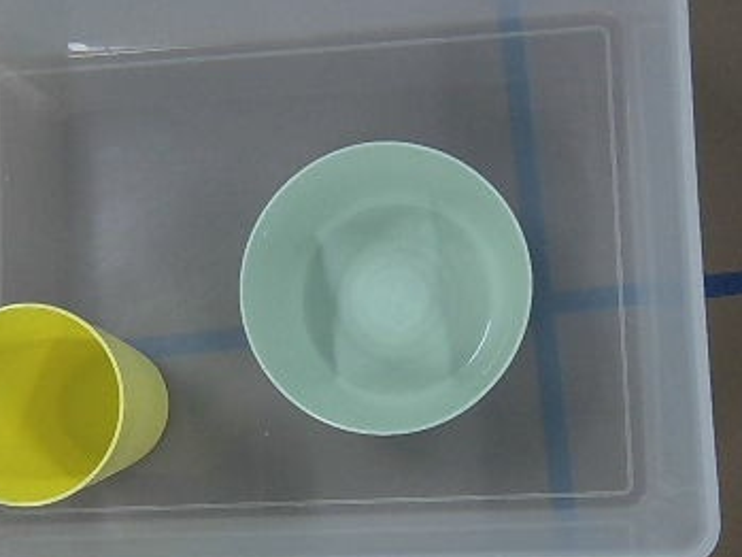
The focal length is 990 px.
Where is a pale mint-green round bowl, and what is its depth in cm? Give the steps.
Position in the image: (388, 264)
Opposite edges: (385, 143), (385, 434)
Size in pixels = 434 - 143 = 291 px
Real size: about 12.1 cm
Depth = focal length * real size / size in pixels = 990 * 12.1 / 291 = 41.2 cm
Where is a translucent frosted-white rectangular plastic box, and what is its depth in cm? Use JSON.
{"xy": [71, 111], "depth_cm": 46.8}
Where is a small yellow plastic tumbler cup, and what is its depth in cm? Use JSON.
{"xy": [47, 404], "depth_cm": 44.3}
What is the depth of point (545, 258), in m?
0.44
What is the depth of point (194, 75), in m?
0.46
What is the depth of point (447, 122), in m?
0.45
